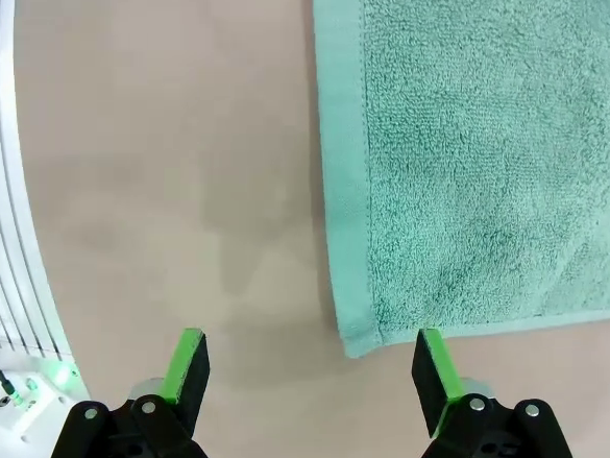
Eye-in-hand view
How much farther from the camera is pixel (188,313) than pixel (336,164)?
26 millimetres

Estimate how far from the lens the towel @ (484,150) is.
137 millimetres

Does the gap between the lens and pixel (314,126) exceed 300 millimetres?
no

